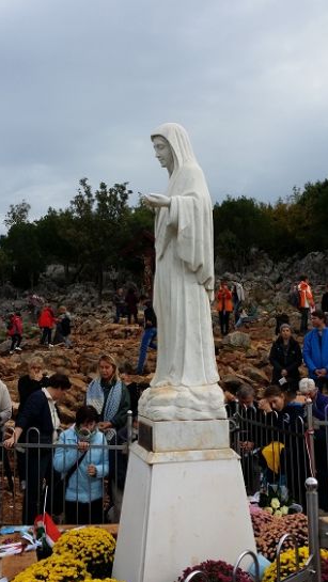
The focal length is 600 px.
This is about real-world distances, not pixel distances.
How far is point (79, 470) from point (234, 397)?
3014 mm

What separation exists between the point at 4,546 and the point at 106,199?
39.2m

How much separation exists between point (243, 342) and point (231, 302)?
195 centimetres

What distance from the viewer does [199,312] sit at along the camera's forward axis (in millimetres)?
4433

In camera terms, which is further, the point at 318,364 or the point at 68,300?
the point at 68,300

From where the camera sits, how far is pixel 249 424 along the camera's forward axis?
6932 millimetres

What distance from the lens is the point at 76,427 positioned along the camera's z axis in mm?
6122

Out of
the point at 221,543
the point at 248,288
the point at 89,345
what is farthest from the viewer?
the point at 248,288

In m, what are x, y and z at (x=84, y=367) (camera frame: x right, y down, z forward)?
(-2.16, 2.10, 16.26)

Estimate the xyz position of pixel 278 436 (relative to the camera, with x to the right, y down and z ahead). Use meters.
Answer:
(1.22, 1.56, 6.40)

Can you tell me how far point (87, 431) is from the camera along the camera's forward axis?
6045 millimetres

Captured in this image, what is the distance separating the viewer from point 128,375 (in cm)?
1509

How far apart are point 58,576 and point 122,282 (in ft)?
156

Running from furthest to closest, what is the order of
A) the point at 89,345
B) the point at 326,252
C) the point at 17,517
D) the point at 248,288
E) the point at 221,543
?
the point at 326,252
the point at 248,288
the point at 89,345
the point at 17,517
the point at 221,543

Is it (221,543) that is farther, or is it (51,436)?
(51,436)

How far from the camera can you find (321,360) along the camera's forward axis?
8.57 meters

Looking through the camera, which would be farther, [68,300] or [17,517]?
[68,300]

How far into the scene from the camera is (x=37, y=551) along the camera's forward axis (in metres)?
5.17

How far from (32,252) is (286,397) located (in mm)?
48851

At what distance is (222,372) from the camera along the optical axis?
1505cm

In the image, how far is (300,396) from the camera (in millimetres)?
7195

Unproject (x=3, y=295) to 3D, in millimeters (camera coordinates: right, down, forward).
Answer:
(-14623, 388, 54228)

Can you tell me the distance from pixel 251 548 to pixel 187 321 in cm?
168
